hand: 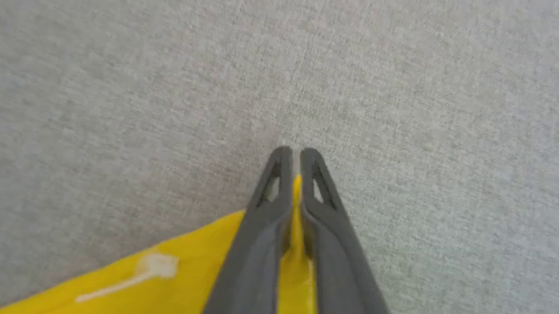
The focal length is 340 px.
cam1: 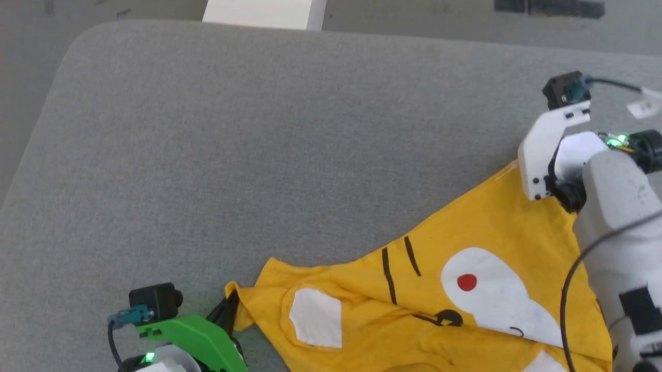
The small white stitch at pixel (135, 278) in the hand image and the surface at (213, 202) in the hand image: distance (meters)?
0.031 metres.

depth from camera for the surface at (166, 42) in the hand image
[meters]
0.120 metres.

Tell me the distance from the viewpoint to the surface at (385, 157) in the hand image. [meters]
0.126 metres.

